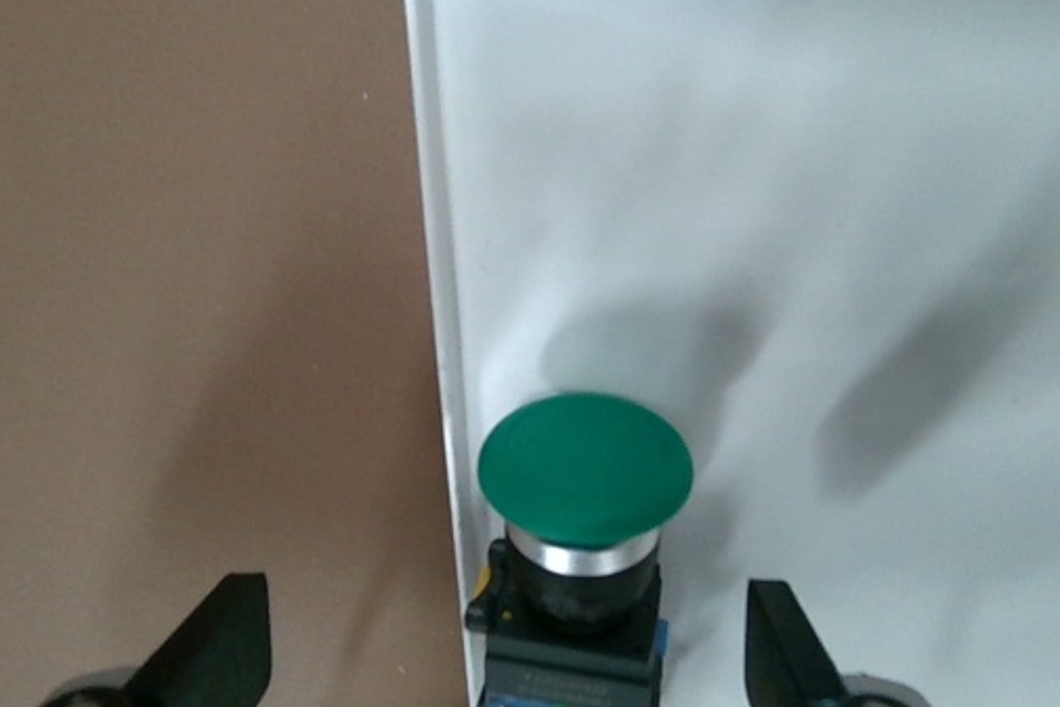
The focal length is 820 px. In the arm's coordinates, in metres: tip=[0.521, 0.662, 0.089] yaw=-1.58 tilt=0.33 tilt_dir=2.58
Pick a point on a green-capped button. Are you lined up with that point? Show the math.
Green-capped button: at (584, 468)
Where the gripper would land: (534, 535)
Gap right in the picture ≈ 0.009 m
Gap up in the picture ≈ 0.008 m
Picture right, in the arm's axes = (cos(yaw), sin(yaw)) = (cos(-1.58), sin(-1.58)) = (-0.009, -1.000)
Picture up, in the arm's axes = (-sin(yaw), cos(yaw)) = (1.000, -0.009)
Move = gap right × picture right + gap up × picture up = 0.009 × (-0.009, -1.000) + 0.008 × (1.000, -0.009) = (0.008, -0.009) m
Target = tip + move = (0.521, 0.662) + (0.008, -0.009) = (0.529, 0.653) m
Length of the move = √(0.008² + (-0.009)²) = 0.012 m
Lined up (within 0.02 m)? 0.012 < 0.02, so yes
